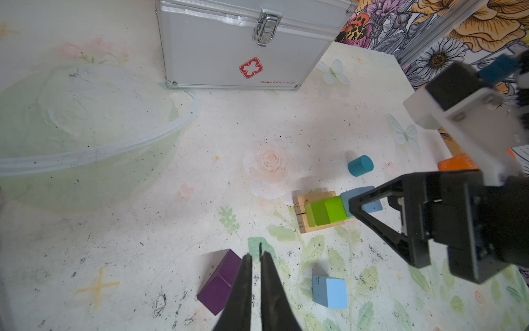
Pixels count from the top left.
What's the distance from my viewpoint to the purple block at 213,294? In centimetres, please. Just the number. 19.8
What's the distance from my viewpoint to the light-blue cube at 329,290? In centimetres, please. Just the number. 22.8
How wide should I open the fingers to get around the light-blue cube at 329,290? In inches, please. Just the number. 1.6
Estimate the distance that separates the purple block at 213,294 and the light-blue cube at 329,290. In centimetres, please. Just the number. 13.9
